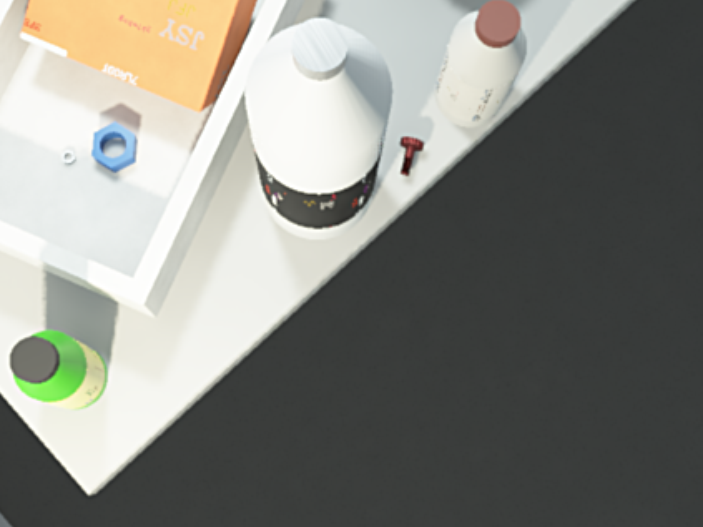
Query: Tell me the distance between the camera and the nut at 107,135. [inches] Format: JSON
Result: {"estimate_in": 36.2}
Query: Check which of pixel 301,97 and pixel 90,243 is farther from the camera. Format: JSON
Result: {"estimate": "pixel 90,243"}
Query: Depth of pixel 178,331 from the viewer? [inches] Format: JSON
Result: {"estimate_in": 35.9}
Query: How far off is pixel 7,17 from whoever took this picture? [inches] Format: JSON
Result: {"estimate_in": 34.6}
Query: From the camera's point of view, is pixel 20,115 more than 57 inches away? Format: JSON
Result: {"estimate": false}
